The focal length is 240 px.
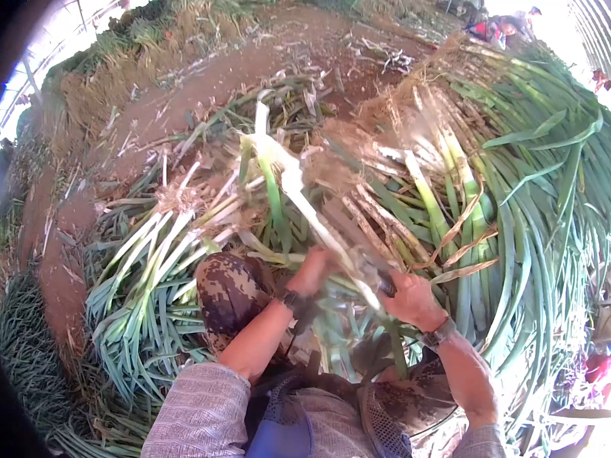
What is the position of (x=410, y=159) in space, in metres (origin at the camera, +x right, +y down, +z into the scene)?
(0.245, -0.166, 0.498)

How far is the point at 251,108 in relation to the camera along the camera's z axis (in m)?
1.161

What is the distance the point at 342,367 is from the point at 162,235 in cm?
79.4

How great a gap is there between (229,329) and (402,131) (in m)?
0.592

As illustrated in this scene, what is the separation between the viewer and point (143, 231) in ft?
2.422

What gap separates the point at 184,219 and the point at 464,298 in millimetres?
829

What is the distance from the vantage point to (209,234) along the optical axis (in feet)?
2.429

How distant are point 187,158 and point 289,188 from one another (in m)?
0.909

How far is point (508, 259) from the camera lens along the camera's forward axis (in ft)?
1.122

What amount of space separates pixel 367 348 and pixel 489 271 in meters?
0.549

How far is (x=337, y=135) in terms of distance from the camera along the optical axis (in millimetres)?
647

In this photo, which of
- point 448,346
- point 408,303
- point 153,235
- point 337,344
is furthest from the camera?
point 337,344

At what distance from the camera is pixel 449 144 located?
0.432m

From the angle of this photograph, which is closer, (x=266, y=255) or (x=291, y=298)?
(x=291, y=298)

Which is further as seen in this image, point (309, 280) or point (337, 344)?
point (337, 344)

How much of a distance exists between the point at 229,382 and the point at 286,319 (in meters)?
0.181

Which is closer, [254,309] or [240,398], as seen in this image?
[240,398]

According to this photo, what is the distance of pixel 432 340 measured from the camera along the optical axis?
0.326 metres

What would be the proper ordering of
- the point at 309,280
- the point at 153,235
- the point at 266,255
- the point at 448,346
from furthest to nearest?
the point at 266,255 > the point at 153,235 > the point at 309,280 > the point at 448,346

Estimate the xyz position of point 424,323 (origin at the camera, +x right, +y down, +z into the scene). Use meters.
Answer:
(0.210, 0.170, 0.357)

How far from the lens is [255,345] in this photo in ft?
1.204

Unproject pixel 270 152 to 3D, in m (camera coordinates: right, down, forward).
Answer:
(-0.073, -0.154, 0.458)

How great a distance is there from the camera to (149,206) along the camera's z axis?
91.5cm
